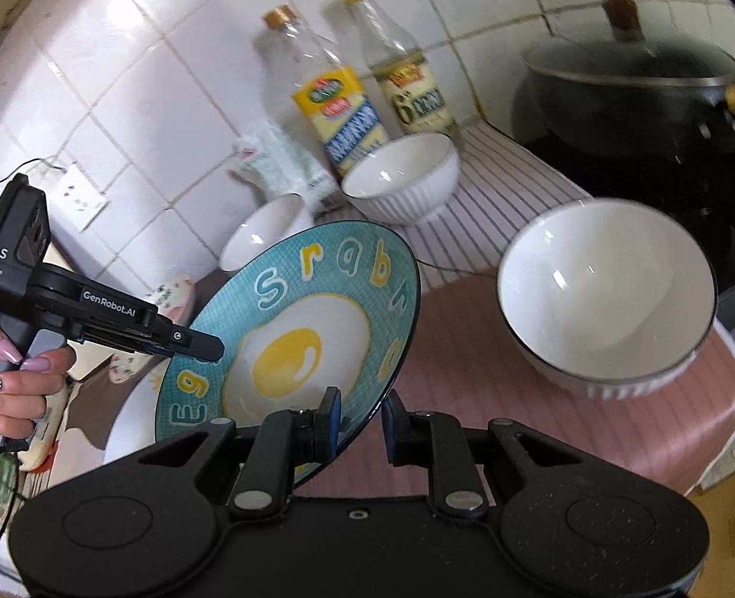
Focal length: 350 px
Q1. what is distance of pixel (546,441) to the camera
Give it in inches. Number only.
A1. 2.9

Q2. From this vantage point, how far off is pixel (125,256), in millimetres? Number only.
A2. 487

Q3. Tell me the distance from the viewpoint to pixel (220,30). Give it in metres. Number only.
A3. 0.303

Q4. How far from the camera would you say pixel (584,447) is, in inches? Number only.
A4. 6.1

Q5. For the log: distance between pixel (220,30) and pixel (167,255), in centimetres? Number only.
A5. 35.2

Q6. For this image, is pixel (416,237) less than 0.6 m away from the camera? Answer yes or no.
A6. Yes

